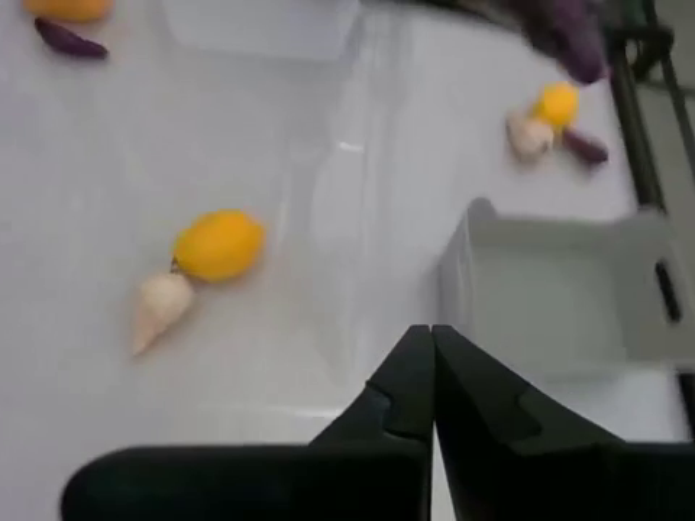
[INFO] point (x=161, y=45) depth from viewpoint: 473 mm
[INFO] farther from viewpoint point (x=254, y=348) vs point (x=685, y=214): point (x=685, y=214)
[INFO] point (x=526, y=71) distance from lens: 555 mm
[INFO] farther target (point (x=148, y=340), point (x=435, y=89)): point (x=435, y=89)
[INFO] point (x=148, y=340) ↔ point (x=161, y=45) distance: 299 mm
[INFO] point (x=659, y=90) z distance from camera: 1937 mm
